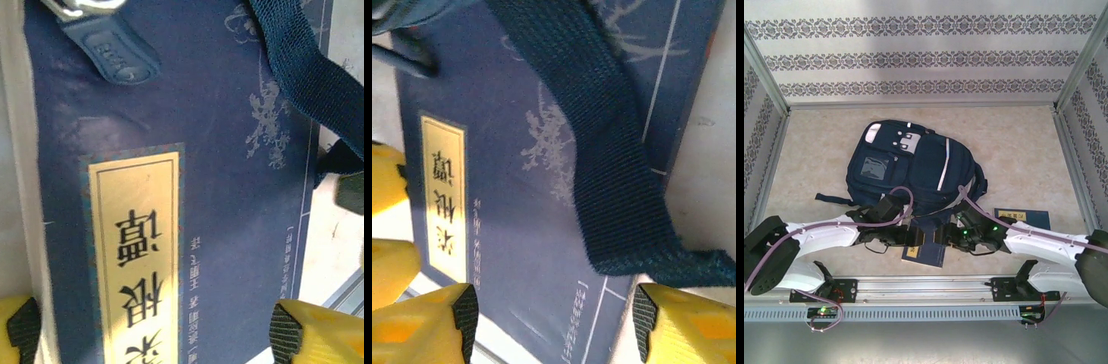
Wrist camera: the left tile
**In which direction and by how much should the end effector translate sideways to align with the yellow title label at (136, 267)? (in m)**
0.006 m left

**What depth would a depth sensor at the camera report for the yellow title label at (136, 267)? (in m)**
0.103 m

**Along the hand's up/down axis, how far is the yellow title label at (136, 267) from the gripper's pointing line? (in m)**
0.006 m up

